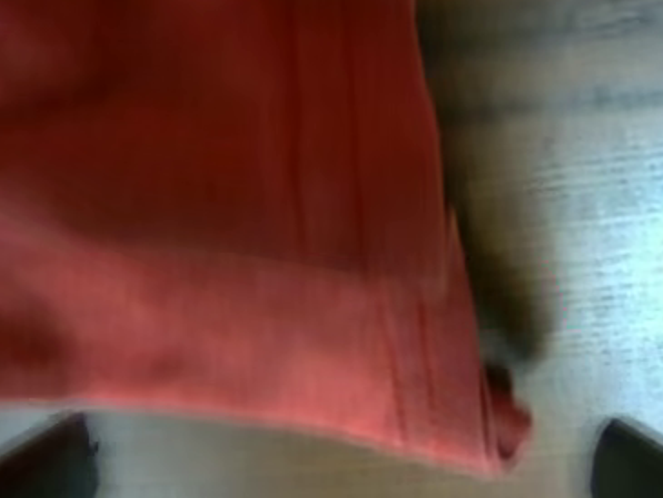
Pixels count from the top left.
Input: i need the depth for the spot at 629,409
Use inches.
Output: Looks like 4.5 in.
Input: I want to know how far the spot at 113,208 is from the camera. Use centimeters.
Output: About 8.7 cm.
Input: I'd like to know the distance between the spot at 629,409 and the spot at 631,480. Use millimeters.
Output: It's about 42 mm.
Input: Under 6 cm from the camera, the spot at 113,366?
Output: No
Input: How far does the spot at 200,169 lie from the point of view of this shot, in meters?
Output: That's 0.085 m.
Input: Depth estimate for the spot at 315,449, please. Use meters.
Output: Maybe 0.125 m.
